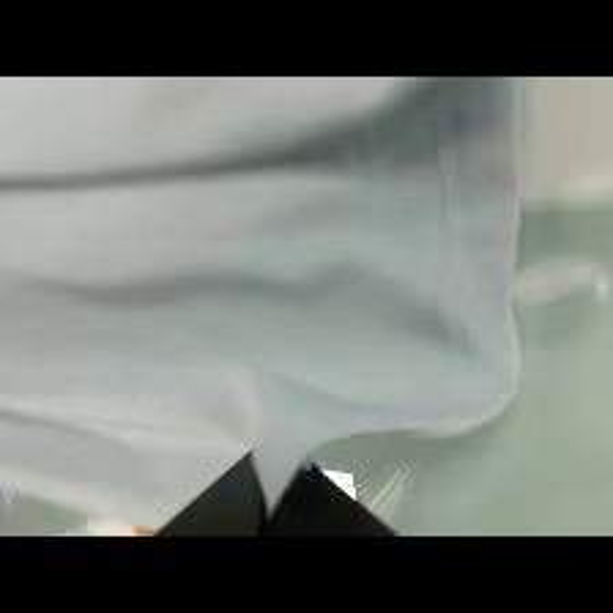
camera depth of the point at <269, 477>	17.7 cm.
spatial distance the point at <562, 521> to the point at <518, 436>	3.2 cm.
less depth (the point at <518, 436> vs the point at <357, 507>)	The point at <357, 507>.
